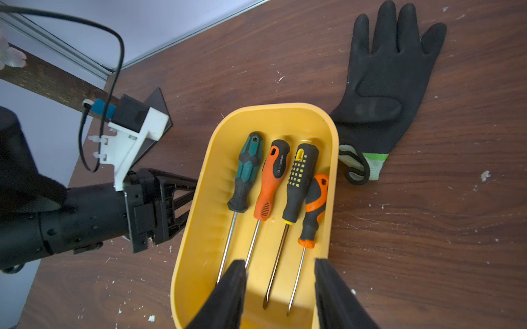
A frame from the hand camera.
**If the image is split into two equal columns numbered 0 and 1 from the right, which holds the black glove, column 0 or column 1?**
column 0

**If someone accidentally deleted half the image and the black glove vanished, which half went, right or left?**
right

